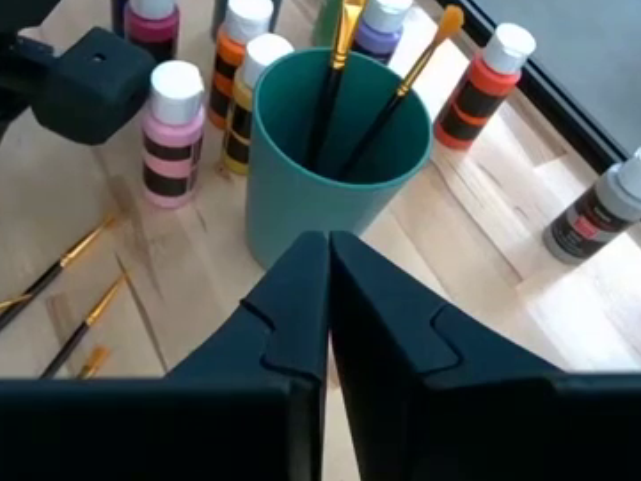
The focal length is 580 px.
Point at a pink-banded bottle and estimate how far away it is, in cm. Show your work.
Pixel: (174, 112)
Opposite edges: (142, 130), (201, 137)
Apparent size = sqrt((201 - 142)**2 + (137 - 130)**2) = 59 px
Real size ~ 3.2 cm
Distance from the camera = focal length * real size / apparent size = 580 * 3.2 / 59 = 31.5 cm
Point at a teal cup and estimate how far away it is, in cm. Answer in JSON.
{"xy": [297, 203], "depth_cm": 26.9}
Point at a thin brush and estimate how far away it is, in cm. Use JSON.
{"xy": [451, 22], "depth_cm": 26.9}
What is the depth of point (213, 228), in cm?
35.9
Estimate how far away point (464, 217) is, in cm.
40.2
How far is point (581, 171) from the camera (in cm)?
45.3
